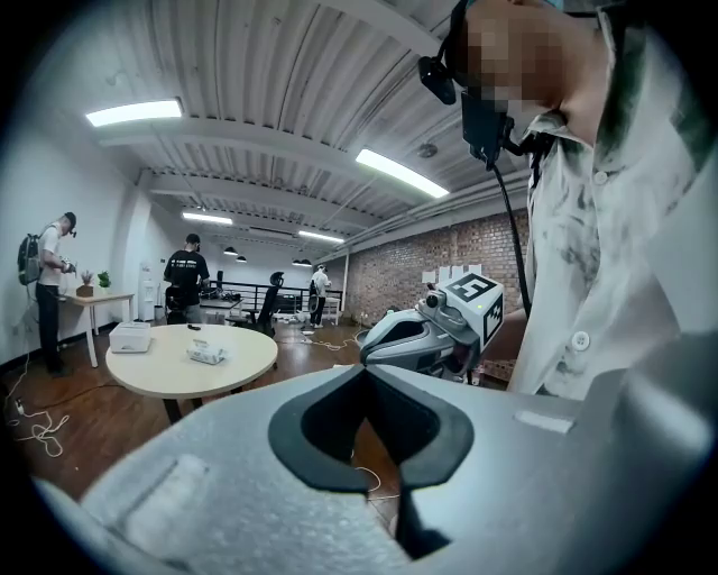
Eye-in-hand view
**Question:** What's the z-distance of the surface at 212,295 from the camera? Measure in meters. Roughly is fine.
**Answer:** approximately 2.2 meters

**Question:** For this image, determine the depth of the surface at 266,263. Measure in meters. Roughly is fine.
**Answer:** approximately 5.1 meters

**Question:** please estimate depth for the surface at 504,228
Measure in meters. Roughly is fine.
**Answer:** approximately 1.8 meters

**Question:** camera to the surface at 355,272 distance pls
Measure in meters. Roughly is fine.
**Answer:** approximately 5.5 meters

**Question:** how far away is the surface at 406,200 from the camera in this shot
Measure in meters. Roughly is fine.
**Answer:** approximately 2.5 meters

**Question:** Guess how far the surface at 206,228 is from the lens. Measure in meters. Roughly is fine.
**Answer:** approximately 4.2 meters

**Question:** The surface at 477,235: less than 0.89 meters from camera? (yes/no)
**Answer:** no

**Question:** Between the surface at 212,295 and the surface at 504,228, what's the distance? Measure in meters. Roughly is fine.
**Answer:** approximately 4.4 meters

